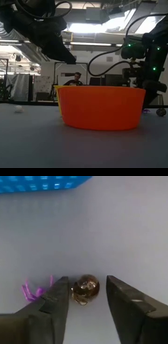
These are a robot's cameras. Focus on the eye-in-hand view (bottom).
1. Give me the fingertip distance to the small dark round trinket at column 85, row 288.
10 millimetres.
